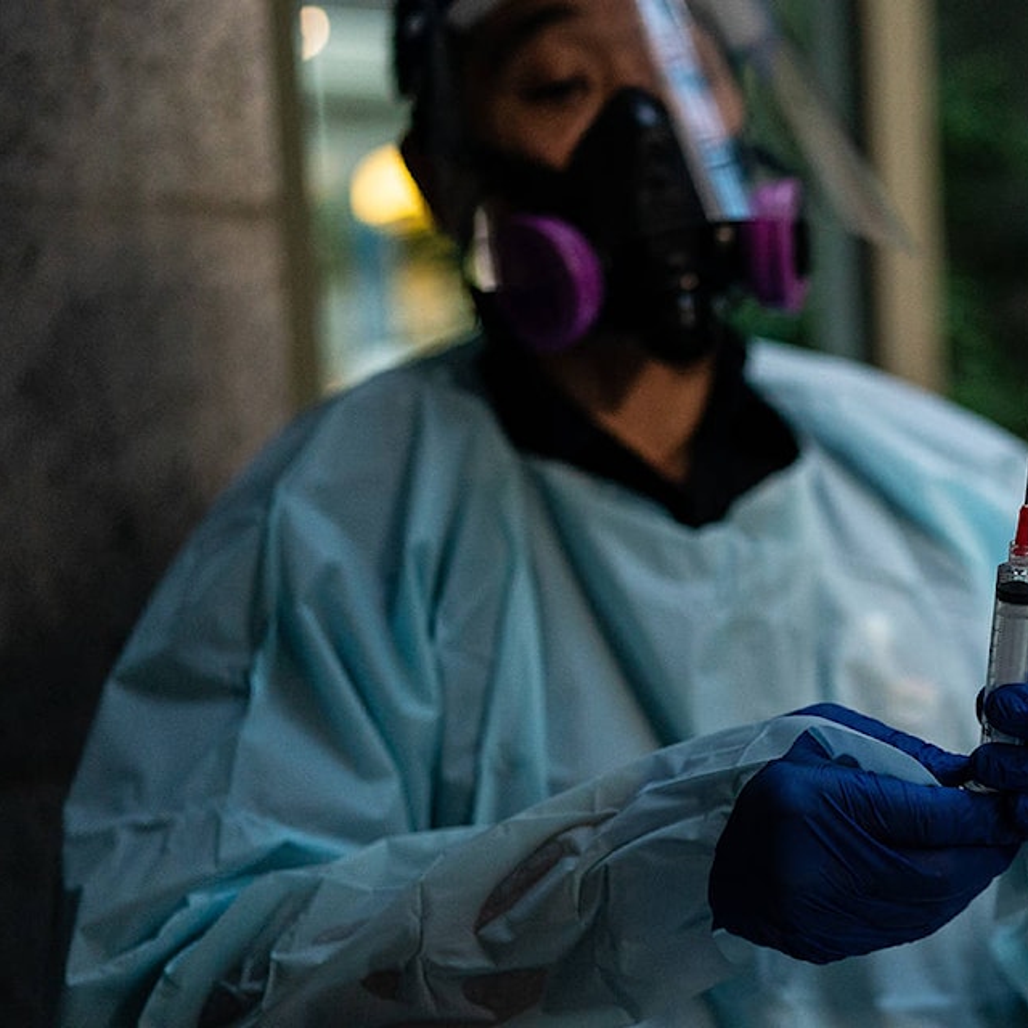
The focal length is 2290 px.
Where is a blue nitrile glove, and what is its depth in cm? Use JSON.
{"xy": [853, 850], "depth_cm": 83.0}
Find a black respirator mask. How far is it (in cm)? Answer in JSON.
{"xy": [625, 243], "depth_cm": 102.6}
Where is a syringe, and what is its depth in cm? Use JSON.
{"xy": [1012, 607], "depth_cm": 84.7}
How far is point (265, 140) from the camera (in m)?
1.234
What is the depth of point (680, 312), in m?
1.033
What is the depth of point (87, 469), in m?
1.136
